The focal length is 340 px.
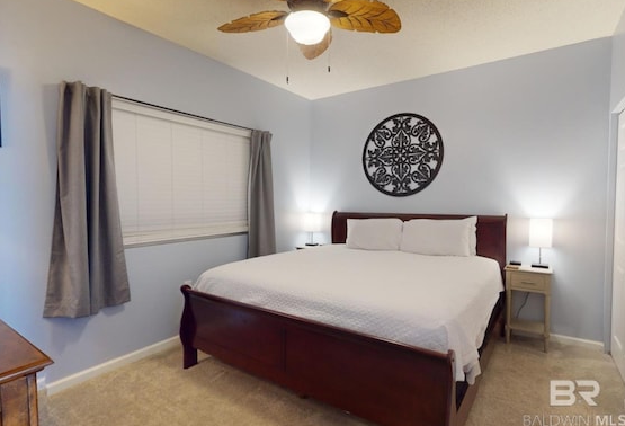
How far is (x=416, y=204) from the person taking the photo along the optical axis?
385 cm

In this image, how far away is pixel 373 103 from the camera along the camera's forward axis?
414cm

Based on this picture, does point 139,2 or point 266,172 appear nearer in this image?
point 139,2

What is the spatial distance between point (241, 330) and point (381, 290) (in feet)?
3.19

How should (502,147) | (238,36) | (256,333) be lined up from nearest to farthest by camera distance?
1. (256,333)
2. (238,36)
3. (502,147)

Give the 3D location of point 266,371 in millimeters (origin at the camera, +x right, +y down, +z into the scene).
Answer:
(-297, 1013, 2175)

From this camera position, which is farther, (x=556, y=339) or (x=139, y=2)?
(x=556, y=339)

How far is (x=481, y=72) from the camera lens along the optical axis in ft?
11.3

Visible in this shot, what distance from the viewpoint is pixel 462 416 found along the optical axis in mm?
1716

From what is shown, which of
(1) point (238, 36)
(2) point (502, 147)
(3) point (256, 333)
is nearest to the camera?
(3) point (256, 333)

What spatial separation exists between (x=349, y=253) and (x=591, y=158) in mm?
2253

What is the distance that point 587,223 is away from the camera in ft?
9.91

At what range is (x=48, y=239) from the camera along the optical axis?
2226 mm

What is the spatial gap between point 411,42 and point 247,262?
2.33m

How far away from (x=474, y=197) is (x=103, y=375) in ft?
11.9

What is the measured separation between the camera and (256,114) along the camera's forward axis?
3.82 m

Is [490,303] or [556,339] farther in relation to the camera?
[556,339]

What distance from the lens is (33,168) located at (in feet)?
7.04

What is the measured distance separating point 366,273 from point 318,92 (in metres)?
2.80

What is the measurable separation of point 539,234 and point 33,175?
3.87 meters

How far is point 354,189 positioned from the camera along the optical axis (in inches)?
170

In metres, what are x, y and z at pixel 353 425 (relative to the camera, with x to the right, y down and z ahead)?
(0.23, 1.21, 1.95)

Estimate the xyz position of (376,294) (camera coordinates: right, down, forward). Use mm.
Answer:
(359, 459, 1920)
